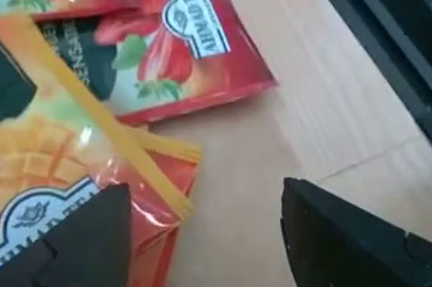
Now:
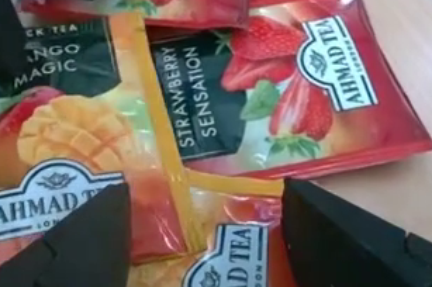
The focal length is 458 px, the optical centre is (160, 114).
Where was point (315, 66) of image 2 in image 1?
[178, 21]
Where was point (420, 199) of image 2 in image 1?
[256, 136]
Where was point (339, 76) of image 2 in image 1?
[198, 29]
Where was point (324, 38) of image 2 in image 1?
out of view
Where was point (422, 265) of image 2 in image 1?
on the gripper
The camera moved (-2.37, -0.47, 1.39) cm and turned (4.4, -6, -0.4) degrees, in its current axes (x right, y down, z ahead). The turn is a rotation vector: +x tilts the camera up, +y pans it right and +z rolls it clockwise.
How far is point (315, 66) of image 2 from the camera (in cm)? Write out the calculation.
In image 1: (178, 21)
Lens distortion: small
Without the rotation = (178, 21) rotated by (-4.4, 6, 0.4) degrees = (226, 57)
Shift in x = 226 - 315 = -89 px
Pixels from centre = 226 - 160 = 66 px
Depth = (focal length * move right - pixels from centre * move ahead) / shift = (458 * (-2.37) - 66 * 1.39) / (-89) = (-1085.46 - 91.74) / (-89) = -1177.2 / (-89) = 13.2 cm
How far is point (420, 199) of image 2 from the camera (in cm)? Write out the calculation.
In image 1: (256, 136)
Lens distortion: small
Without the rotation = (256, 136) rotated by (-4.4, 6, 0.4) degrees = (308, 173)
Shift in x = 308 - 420 = -112 px
Pixels from centre = 308 - 160 = 148 px
Depth = (focal length * move right - pixels from centre * move ahead) / shift = (458 * (-2.37) - 148 * 1.39) / (-112) = (-1085.46 - 205.72) / (-112) = -1291.18 / (-112) = 11.5 cm
